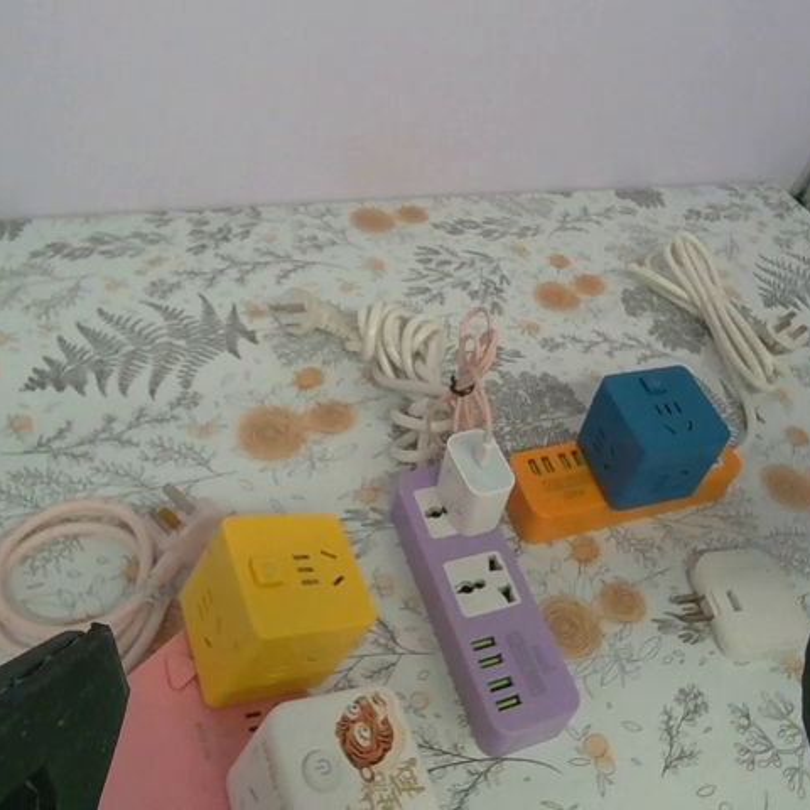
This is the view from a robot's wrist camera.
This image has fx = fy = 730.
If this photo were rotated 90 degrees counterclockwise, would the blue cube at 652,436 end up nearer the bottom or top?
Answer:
top
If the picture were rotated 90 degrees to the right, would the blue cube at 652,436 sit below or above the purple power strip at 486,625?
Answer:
below
